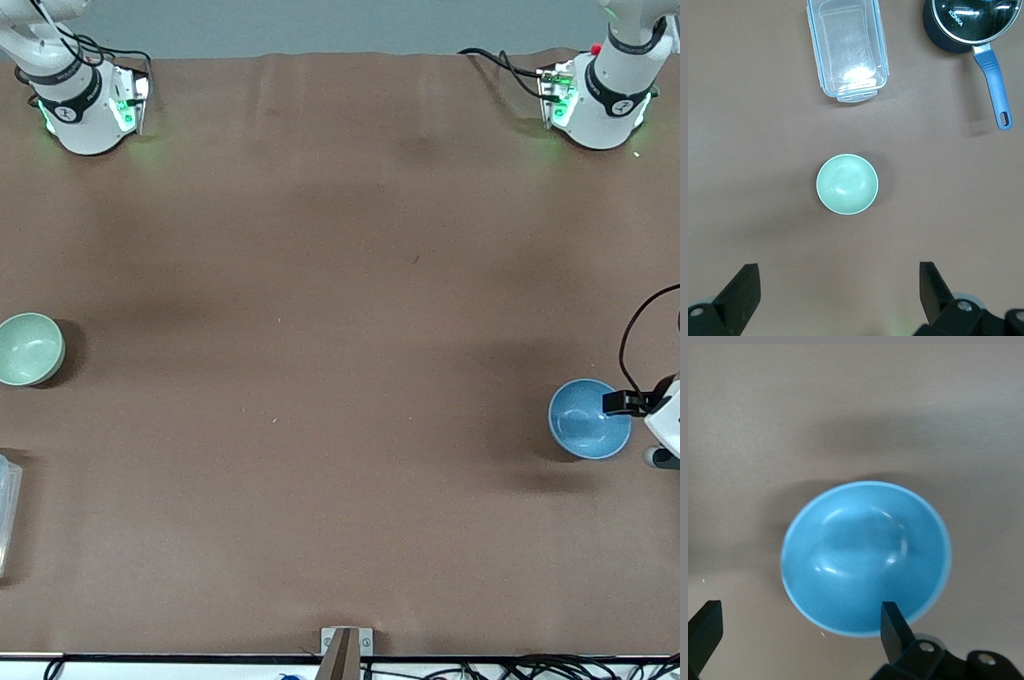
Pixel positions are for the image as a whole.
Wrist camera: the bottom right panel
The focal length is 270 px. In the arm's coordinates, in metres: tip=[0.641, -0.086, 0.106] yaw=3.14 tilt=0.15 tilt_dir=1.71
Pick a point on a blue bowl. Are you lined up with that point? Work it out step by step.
Blue bowl: pixel (866, 554)
Going straight down, the gripper lands at: (804, 566)
Offset right in the image ≈ 0.056 m
Offset up in the image ≈ 0.004 m
Image right, in the arm's axes = (cos(yaw), sin(yaw)) = (cos(3.14), sin(3.14)) = (-1.000, 0.002)
Image up, in the arm's axes = (-sin(yaw), cos(yaw)) = (-0.002, -1.000)
Move = offset right × image right + offset up × image up = 0.056 × (-1.000, 0.002) + 0.004 × (-0.002, -1.000) = (-0.056, -0.004) m
Goal = tip + move = (0.641, -0.086) + (-0.056, -0.004) = (0.585, -0.090) m
Length of the move = √((-0.056)² + (-0.004)²) = 0.056 m
Lined up (within 0.02 m)? 0.056 ≥ 0.02, so no
